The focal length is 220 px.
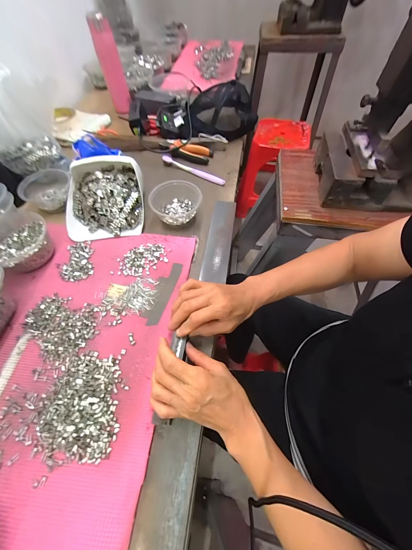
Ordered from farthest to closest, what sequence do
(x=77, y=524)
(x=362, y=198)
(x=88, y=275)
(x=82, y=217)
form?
1. (x=362, y=198)
2. (x=82, y=217)
3. (x=88, y=275)
4. (x=77, y=524)

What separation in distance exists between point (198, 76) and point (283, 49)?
0.650 meters

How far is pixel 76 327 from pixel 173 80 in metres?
0.862

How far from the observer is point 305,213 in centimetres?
53.7

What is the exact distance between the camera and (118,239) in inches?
17.58

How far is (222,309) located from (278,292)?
0.107 m

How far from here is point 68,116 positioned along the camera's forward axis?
2.203 ft

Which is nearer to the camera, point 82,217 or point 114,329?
point 114,329

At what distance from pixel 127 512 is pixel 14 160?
660mm

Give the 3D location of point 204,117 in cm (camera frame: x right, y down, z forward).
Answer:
(-0.4, -49.6, 69.6)

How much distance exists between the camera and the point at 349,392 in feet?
0.877

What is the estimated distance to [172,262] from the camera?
16.34 inches

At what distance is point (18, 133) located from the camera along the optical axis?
18.97 inches

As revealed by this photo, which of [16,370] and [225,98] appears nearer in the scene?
[16,370]

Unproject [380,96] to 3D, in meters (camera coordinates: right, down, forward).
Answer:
(0.338, -0.345, 0.429)

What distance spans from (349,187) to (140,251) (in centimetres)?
47.6

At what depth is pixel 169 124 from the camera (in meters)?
0.624

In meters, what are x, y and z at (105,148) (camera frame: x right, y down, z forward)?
(-0.239, -0.300, 0.525)

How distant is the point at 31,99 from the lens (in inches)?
19.82

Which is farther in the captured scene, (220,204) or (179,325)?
(220,204)

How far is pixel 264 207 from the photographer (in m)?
0.824

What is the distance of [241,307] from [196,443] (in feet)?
0.605

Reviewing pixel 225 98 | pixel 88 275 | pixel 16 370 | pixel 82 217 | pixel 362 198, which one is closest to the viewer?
pixel 16 370
